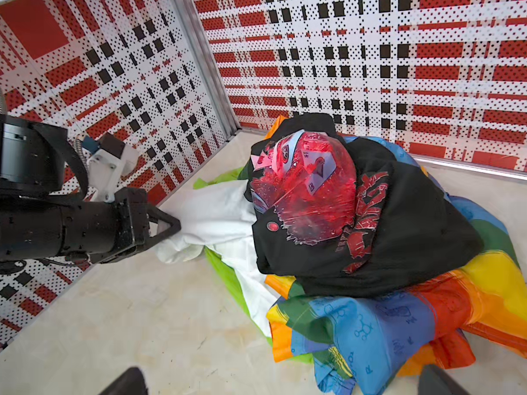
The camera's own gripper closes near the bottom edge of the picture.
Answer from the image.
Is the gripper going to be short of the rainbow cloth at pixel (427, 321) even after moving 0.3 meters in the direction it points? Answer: no
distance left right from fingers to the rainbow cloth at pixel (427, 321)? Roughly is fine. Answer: right 0.13 meters
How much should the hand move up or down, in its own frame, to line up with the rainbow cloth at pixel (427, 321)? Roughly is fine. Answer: down 0.11 meters
